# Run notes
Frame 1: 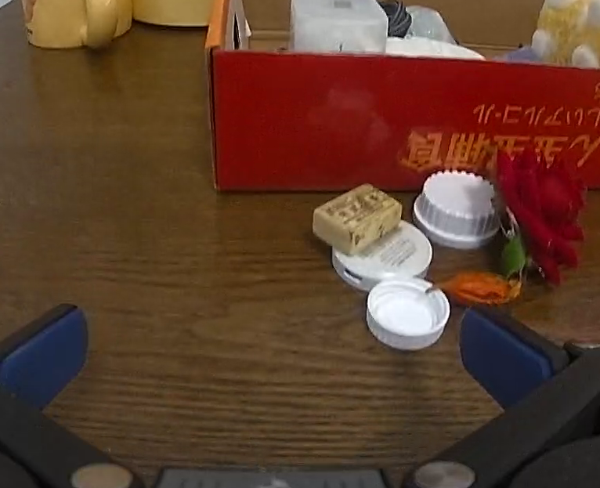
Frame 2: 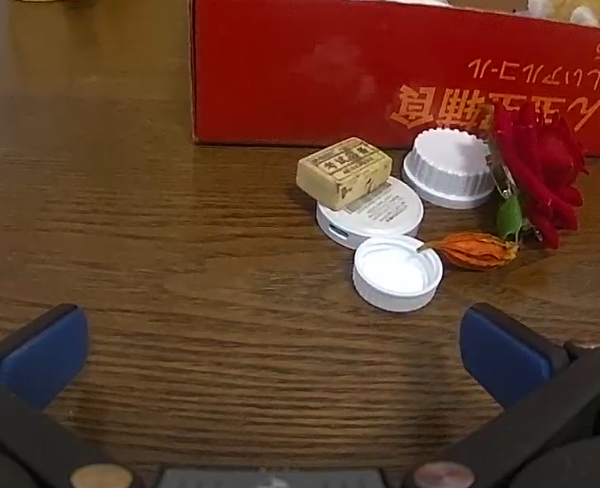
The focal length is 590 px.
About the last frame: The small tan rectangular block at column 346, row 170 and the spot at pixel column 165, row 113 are 4.5 inches apart.
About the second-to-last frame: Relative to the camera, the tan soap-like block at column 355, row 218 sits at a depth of 9.0 inches.
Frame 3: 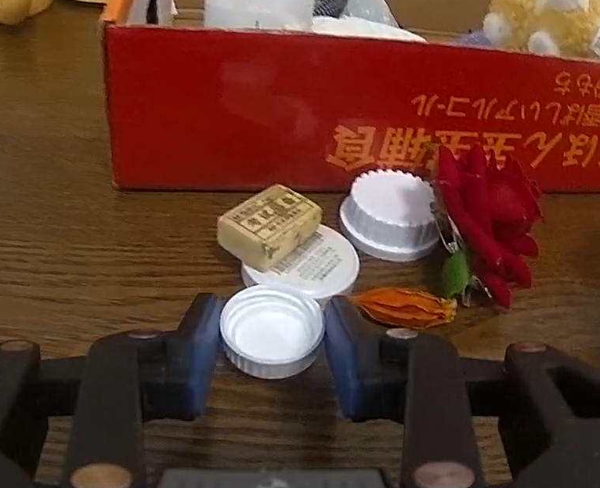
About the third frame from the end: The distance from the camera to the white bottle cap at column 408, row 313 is 8.1 inches.
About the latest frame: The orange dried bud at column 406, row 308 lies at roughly 7.4 inches from the camera.
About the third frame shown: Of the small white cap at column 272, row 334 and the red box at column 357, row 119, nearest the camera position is the small white cap.
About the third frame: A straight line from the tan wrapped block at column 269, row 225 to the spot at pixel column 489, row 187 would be 3.0 inches long.
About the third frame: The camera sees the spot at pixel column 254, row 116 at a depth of 8.5 inches.
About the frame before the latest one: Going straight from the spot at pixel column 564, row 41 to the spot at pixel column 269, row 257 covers 6.3 inches.
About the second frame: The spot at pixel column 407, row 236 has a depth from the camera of 8.1 inches.
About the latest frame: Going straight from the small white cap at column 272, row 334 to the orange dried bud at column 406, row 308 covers 2.1 inches.
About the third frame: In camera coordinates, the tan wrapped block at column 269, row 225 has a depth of 7.6 inches.
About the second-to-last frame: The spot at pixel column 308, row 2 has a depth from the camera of 8.3 inches.
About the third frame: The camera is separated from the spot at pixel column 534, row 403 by 3.2 inches.
